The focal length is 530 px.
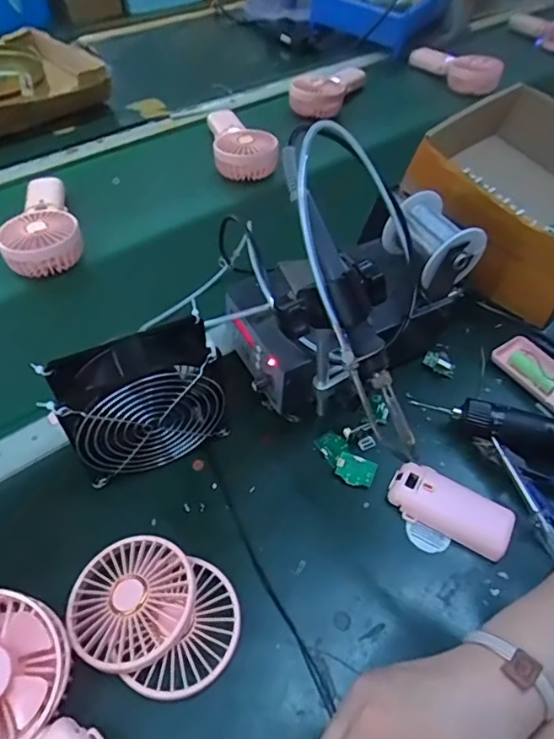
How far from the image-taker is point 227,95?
872mm

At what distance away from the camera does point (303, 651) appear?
0.36m

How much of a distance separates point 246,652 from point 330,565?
0.280 ft

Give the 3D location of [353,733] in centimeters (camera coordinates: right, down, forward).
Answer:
(4.0, 19.2, 28.1)

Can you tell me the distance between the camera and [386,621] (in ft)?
1.23

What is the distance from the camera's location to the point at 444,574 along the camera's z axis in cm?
39.4

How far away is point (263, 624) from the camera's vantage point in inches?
14.58

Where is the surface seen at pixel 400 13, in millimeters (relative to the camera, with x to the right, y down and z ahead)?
(228, -660, 968)

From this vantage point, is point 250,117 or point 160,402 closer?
point 160,402

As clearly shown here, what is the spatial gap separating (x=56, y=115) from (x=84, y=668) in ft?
2.45

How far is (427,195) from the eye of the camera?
45.9cm

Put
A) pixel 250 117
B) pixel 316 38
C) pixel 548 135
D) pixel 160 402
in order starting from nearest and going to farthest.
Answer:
1. pixel 160 402
2. pixel 548 135
3. pixel 250 117
4. pixel 316 38

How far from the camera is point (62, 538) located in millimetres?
411

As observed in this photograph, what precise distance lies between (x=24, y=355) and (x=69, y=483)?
27.0 centimetres

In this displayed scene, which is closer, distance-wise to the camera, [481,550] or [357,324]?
[357,324]

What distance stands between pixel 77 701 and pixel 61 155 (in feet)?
2.25

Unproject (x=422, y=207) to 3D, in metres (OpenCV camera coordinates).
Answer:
(0.126, -0.142, 0.459)

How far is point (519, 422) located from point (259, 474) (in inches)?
8.79

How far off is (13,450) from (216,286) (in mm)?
268

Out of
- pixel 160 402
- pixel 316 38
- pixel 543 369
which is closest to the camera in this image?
pixel 160 402

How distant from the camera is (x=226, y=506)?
0.43 metres

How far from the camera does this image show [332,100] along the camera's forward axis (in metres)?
0.83

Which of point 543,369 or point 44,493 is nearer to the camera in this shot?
point 44,493
